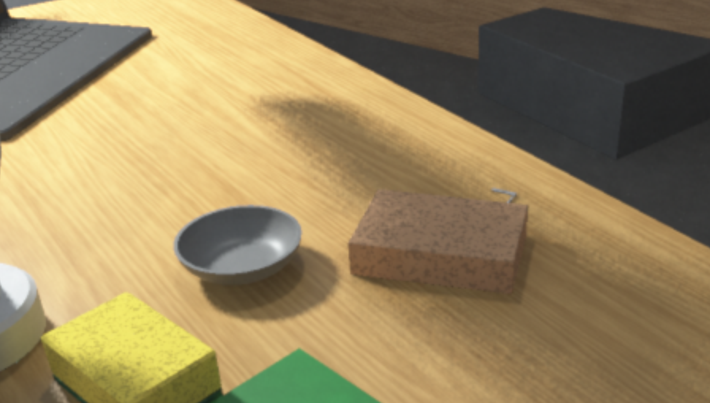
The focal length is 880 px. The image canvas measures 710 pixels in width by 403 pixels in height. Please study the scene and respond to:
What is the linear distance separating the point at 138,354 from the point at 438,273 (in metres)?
0.222

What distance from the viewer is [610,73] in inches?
100.14

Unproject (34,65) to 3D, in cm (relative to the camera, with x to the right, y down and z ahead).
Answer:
(-36.3, -15.4, 105.9)

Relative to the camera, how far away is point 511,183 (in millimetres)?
793

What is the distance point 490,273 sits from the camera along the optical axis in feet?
2.117

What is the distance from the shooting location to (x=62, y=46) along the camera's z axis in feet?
3.639

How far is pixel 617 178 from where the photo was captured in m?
2.510

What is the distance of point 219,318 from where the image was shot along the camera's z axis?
25.51 inches

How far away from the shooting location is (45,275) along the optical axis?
70.9cm

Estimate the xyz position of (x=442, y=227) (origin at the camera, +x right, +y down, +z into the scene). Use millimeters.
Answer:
(69, 20, 679)

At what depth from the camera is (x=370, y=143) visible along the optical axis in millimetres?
875
